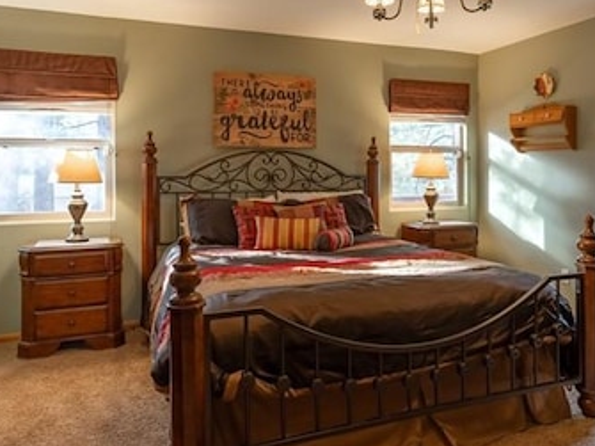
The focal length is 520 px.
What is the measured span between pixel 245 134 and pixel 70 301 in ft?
5.96

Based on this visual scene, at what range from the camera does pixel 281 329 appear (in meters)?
2.00

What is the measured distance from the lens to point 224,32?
421 centimetres

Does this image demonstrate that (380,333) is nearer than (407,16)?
Yes

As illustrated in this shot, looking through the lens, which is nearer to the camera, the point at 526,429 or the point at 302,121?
the point at 526,429

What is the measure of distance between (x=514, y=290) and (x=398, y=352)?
68cm

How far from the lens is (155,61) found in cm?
407

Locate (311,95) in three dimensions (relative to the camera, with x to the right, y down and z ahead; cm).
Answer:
(13, -113, 447)

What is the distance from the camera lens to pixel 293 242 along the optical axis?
3.48m

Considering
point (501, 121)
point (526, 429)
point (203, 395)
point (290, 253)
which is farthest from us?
point (501, 121)

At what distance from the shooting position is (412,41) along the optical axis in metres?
4.65

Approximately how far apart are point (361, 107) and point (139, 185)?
2.06 meters

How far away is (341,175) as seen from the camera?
183 inches

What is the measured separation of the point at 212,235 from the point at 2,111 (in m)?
1.82

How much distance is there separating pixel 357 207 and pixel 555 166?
1750 mm

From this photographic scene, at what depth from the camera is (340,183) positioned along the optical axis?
4636 millimetres

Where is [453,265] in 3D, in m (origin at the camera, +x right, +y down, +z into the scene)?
(0.81, 0.21, 2.69)

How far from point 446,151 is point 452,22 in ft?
4.67

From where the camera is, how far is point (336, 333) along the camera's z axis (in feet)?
6.89

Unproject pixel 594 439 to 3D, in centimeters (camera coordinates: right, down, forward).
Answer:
(130, 94, 233)

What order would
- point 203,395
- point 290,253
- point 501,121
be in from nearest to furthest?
point 203,395 < point 290,253 < point 501,121

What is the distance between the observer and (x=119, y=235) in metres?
4.13

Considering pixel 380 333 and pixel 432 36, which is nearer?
pixel 380 333
